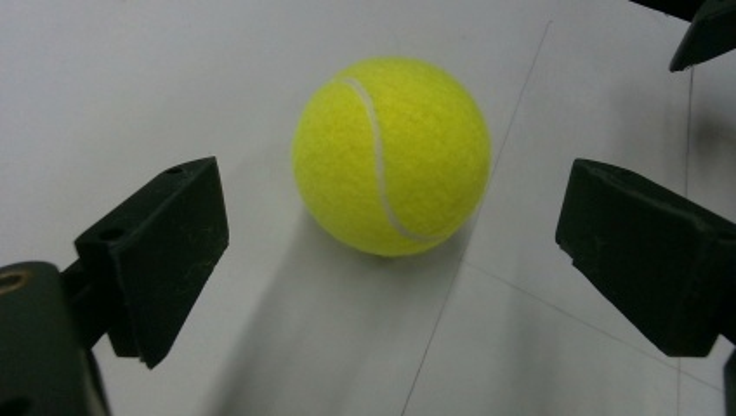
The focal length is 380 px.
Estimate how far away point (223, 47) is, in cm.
19.2
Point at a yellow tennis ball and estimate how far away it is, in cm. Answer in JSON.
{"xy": [391, 148], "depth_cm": 10.1}
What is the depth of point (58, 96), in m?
0.16
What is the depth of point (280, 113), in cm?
17.7
